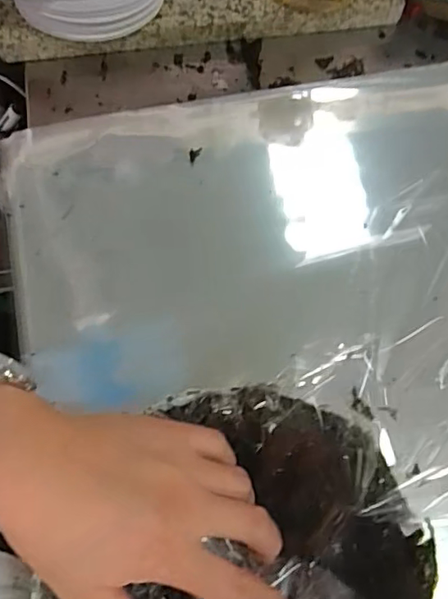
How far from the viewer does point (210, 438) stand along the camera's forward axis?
300 millimetres

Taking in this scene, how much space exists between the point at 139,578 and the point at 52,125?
0.41m

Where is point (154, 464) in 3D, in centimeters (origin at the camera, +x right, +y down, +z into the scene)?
(-3.4, 8.2, 26.8)

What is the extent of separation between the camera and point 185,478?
0.28 m

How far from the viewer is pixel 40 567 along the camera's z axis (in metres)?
0.25

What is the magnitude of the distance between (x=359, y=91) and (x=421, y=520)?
1.227 feet

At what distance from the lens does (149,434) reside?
281 mm

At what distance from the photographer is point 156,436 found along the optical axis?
0.28m

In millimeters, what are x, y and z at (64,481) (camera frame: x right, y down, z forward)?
(-72, 82, 243)

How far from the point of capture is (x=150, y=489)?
0.26 metres

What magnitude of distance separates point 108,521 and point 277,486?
0.12 meters

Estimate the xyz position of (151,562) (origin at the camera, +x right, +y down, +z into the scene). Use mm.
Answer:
(-33, 119, 245)

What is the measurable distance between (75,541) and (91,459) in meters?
0.04

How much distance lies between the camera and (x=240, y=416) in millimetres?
312

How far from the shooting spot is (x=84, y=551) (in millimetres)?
240

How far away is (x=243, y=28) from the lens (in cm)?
54.8
